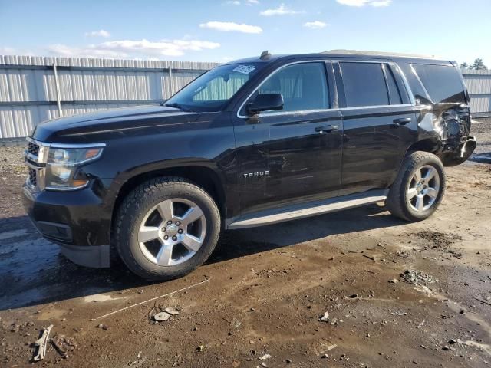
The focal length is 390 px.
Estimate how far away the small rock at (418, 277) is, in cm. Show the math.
Edges: (400, 275), (437, 280)
Actual span: about 35.7 cm
Apparent span = sqrt((437 - 400)^2 + (280 - 275)^2) = 37 px
Depth = focal length * actual span / apparent span = 390 * 35.7 / 37 = 376.3 cm
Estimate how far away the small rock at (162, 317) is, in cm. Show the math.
Edges: (153, 317), (170, 315)
Actual span: about 13.4 cm
Apparent span = sqrt((170 - 153)^2 + (317 - 315)^2) = 17 px
Depth = focal length * actual span / apparent span = 390 * 13.4 / 17 = 307.4 cm
